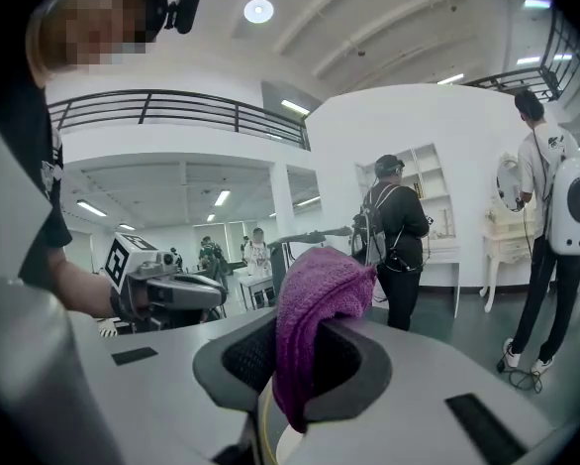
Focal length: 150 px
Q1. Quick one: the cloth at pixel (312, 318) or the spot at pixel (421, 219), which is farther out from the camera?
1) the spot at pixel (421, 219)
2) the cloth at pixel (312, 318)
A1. 1

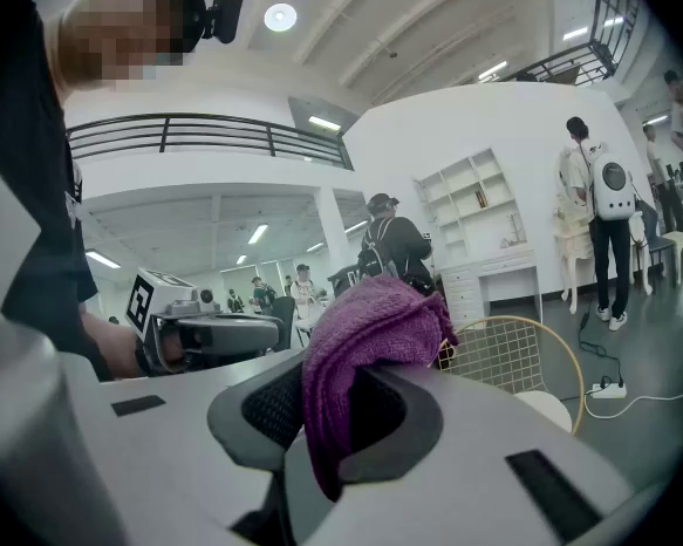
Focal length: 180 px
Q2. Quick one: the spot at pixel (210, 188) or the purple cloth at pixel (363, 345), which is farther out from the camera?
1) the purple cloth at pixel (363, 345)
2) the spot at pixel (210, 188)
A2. 2

